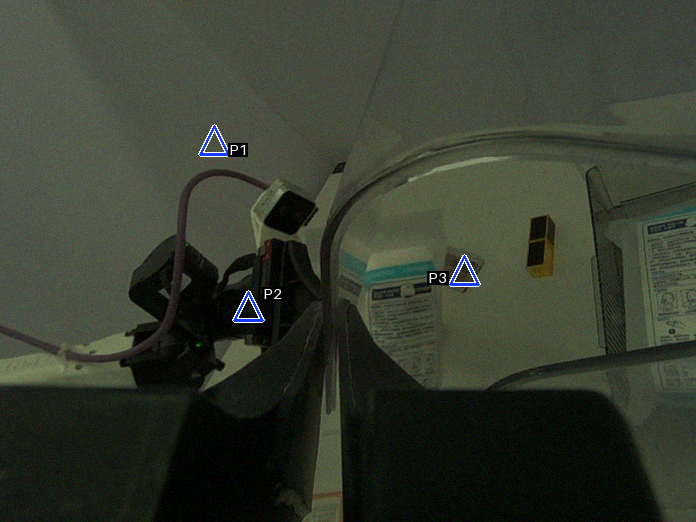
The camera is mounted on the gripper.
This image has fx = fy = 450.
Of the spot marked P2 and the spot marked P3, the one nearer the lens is the spot marked P2.
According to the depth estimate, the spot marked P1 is ninety-three centimetres from the camera.
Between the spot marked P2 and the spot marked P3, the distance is thirty-two centimetres.
